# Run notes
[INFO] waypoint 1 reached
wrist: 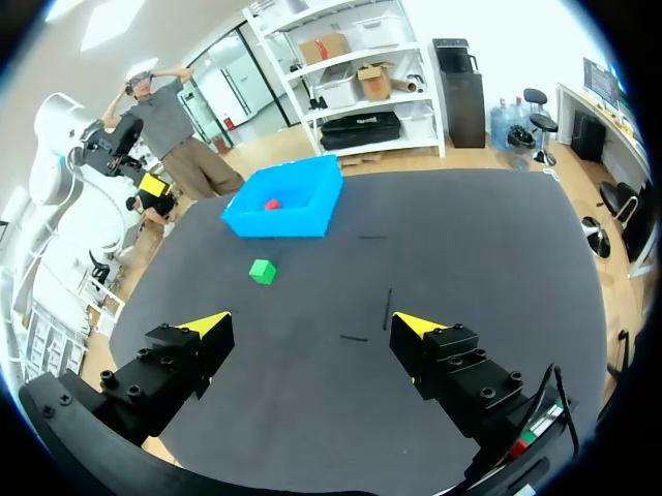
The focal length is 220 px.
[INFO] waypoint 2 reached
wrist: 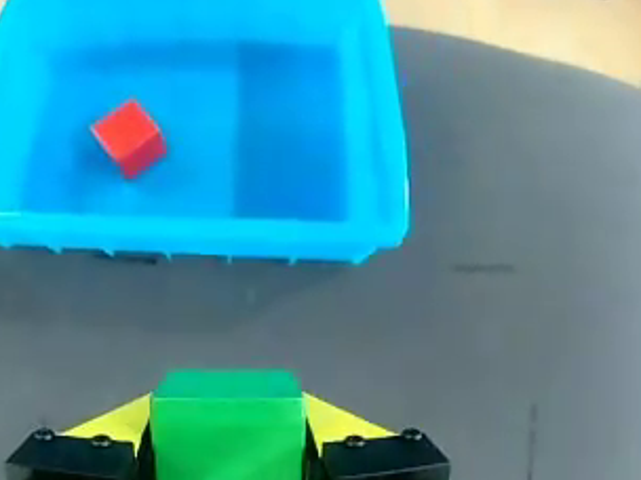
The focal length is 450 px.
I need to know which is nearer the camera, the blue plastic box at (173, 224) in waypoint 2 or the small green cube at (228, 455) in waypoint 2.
The small green cube
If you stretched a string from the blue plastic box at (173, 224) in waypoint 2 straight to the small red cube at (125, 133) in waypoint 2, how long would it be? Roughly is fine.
84 mm
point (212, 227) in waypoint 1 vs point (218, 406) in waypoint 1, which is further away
Point (212, 227) in waypoint 1
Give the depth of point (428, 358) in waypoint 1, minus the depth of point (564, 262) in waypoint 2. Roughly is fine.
-214 mm
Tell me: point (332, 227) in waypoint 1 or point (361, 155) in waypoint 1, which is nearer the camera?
Point (332, 227) in waypoint 1
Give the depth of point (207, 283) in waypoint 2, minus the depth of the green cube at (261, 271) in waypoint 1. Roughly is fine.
-109 mm
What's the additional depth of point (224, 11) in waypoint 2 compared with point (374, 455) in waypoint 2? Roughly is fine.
167 mm
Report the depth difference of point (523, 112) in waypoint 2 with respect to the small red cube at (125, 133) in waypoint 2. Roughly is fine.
89 mm
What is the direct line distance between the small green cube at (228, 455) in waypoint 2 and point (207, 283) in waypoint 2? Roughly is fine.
159 mm
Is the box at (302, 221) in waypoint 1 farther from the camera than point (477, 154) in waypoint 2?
Yes
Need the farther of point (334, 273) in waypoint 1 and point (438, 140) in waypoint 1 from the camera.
Point (438, 140) in waypoint 1
